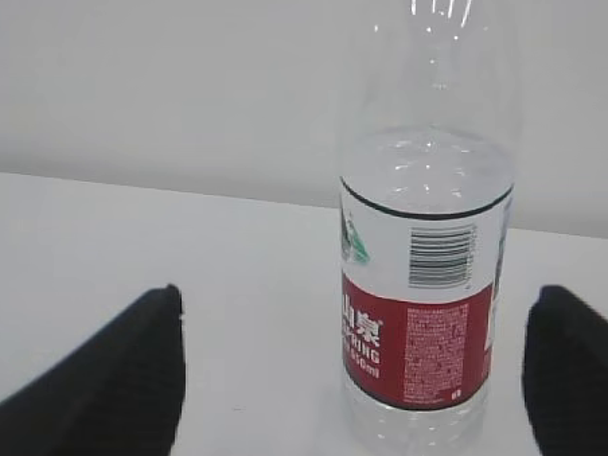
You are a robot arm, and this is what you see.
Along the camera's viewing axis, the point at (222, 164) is 0.48 m out.
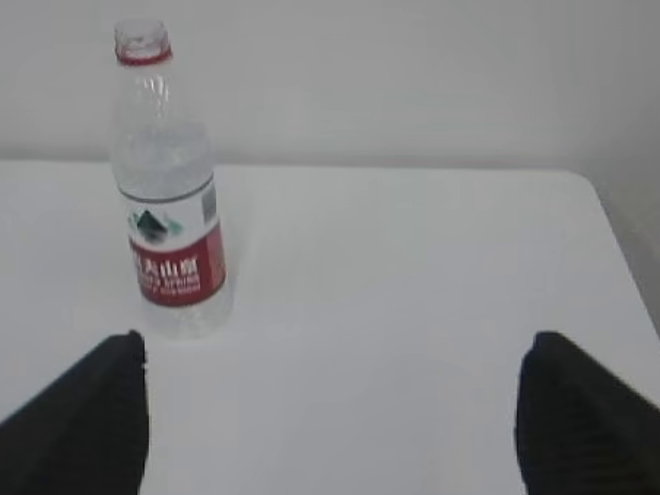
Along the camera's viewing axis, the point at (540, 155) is 0.72 m out.
